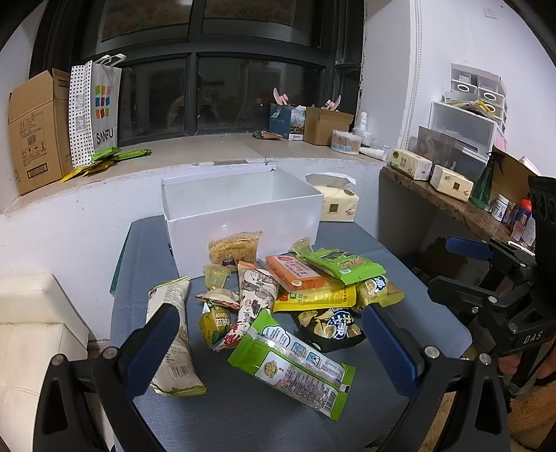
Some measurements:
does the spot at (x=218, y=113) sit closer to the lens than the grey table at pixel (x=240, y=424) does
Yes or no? No.
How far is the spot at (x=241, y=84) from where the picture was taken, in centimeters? 92.8 cm.
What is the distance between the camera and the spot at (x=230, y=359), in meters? 0.189 m.
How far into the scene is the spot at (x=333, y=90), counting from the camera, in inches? 41.2 in.
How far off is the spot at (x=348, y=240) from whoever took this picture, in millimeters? 507 mm.
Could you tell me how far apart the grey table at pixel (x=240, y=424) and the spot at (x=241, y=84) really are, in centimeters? 120.2 cm.
